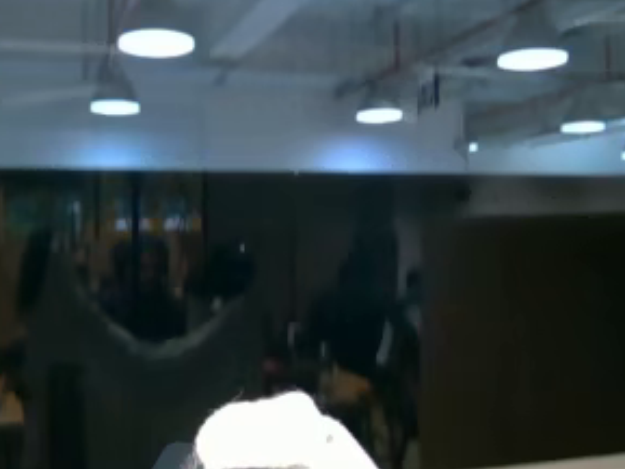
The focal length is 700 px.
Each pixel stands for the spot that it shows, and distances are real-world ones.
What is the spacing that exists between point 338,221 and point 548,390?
42.1cm

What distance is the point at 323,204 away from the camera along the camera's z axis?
967mm

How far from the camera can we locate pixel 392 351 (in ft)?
3.317

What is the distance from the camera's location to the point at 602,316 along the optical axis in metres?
1.141

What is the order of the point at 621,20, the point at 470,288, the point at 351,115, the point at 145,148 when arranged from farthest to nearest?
the point at 621,20 → the point at 470,288 → the point at 351,115 → the point at 145,148

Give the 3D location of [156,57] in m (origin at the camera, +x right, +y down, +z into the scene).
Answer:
(-0.199, -0.225, 0.872)

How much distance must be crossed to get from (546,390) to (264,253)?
1.594 ft

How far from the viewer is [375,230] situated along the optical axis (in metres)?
0.998

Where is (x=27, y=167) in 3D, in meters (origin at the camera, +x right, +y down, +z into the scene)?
(-0.348, -0.082, 0.817)

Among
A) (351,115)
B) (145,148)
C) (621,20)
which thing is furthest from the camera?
(621,20)

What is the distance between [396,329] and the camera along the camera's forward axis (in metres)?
1.014

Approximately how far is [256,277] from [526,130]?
0.467m

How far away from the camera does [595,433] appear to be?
1.131 meters

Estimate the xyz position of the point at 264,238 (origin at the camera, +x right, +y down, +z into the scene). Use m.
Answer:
(-0.067, 0.005, 0.936)

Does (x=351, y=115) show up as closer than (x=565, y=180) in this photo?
Yes

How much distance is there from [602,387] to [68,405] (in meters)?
0.796

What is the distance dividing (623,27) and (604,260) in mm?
359

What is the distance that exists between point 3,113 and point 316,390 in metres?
0.544

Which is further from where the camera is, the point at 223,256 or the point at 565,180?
the point at 565,180

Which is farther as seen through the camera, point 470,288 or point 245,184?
point 470,288

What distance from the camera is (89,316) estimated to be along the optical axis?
85.0 centimetres

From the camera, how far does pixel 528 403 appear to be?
109.2 centimetres

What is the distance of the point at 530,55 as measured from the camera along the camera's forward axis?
3.552ft
